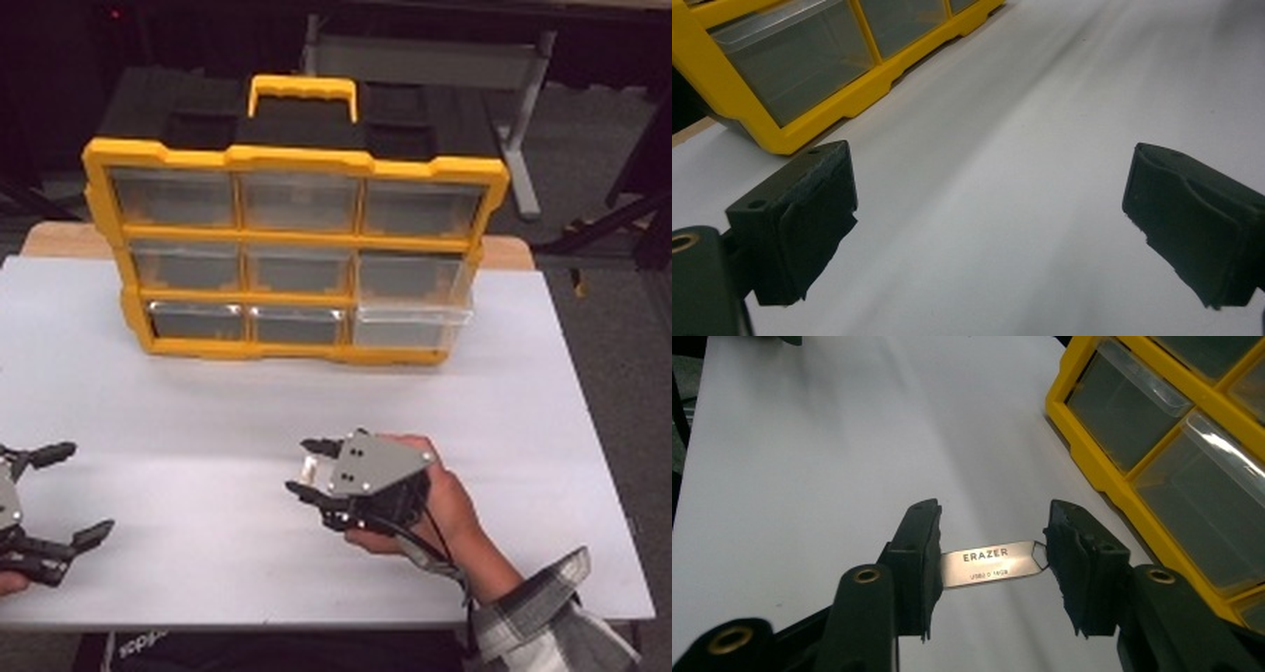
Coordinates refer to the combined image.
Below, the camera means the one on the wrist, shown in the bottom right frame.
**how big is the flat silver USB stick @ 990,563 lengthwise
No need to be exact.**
3 cm

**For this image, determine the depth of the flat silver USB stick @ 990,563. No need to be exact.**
9 cm

